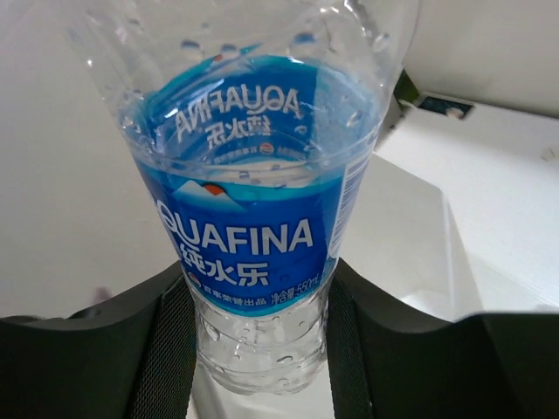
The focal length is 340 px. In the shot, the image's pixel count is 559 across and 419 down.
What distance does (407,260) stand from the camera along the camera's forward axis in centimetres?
32.8

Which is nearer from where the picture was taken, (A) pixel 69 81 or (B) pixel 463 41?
(A) pixel 69 81

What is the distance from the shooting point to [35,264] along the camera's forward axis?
0.533 metres

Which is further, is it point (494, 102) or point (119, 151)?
point (494, 102)

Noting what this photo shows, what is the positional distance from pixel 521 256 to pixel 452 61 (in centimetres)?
32.4

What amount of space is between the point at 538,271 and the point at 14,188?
27.33 inches

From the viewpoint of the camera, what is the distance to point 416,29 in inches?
21.23

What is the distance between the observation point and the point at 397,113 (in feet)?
2.360

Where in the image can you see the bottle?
[253, 201]

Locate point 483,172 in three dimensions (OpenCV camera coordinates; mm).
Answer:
(313, -65, 521)

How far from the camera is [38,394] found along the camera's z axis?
4.9cm

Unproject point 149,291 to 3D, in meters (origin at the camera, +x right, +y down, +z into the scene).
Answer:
(-0.036, 0.021, 0.094)

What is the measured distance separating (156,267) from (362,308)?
2.046 feet

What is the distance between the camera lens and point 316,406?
501 mm

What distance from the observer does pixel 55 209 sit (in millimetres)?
508

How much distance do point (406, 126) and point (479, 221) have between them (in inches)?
10.19

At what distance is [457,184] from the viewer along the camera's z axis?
53.9cm

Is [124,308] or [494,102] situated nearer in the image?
[124,308]
